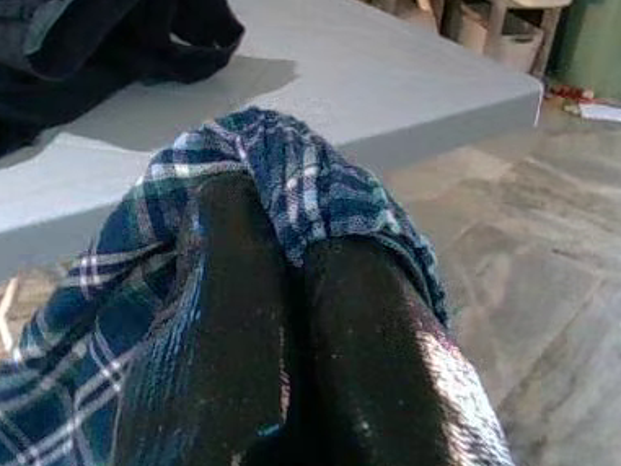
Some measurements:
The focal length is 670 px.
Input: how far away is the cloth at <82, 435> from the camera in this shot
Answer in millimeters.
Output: 123 millimeters
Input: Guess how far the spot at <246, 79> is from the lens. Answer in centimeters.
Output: 63.0 centimeters
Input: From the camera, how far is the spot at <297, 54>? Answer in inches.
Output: 27.5 inches
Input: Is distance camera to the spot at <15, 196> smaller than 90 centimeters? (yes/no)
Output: Yes
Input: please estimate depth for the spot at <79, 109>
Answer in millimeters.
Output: 515 millimeters
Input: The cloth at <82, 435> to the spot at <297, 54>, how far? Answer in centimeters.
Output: 62.1 centimeters
